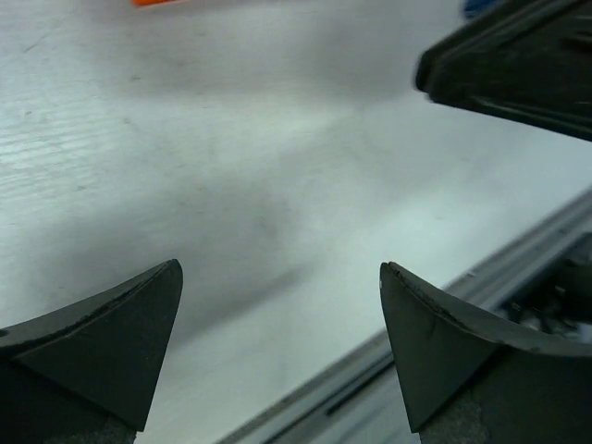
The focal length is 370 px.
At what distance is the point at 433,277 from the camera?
282 mm

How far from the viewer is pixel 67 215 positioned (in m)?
0.155

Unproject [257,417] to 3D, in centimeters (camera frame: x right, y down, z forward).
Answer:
(-2.1, 11.0, 20.8)

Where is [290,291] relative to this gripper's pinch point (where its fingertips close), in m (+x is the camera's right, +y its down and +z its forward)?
(0.003, 0.022, 0.066)

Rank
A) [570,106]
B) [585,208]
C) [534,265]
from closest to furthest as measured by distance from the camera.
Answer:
[570,106] < [534,265] < [585,208]

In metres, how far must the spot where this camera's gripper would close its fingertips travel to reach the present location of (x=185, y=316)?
0.067

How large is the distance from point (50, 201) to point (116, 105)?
0.166ft

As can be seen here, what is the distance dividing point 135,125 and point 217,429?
0.534ft

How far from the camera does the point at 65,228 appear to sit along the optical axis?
15.5 cm

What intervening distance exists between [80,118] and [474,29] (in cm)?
15.6

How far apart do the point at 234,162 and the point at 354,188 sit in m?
0.084

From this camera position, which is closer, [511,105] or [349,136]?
[511,105]

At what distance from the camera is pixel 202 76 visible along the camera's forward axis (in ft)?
0.601

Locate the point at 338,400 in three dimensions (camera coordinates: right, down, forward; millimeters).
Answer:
(29, 116, 241)

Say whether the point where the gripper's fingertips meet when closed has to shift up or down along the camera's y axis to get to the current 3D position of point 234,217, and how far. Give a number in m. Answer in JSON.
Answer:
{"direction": "up", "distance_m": 0.022}

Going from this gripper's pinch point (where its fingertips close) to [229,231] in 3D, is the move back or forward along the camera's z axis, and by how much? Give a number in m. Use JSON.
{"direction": "forward", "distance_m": 0.045}

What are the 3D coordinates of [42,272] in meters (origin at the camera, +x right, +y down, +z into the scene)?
(-0.106, 0.019, 0.151)

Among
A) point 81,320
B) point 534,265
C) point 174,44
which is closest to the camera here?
point 81,320

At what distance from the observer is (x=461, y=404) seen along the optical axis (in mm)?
78

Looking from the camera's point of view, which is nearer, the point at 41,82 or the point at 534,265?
the point at 41,82

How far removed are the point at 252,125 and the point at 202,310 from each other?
0.102m

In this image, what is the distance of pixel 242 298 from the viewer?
0.656 feet

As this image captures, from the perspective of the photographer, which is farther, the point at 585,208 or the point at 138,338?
the point at 585,208

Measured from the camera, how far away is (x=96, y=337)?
0.280ft

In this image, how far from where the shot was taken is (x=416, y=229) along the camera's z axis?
270 millimetres

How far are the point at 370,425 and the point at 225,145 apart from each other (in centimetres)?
21.3

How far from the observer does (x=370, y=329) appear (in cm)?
25.0
